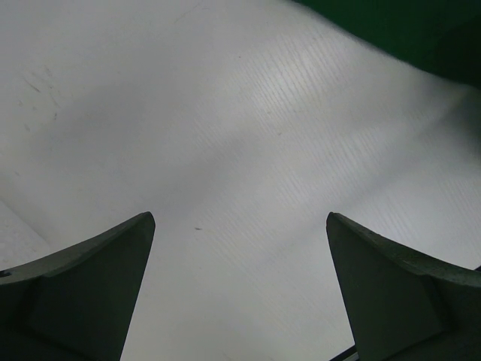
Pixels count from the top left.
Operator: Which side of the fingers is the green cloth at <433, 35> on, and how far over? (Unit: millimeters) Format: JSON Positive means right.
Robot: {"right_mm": 194}
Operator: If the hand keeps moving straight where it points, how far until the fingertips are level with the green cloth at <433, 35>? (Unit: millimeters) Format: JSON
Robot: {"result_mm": 208}
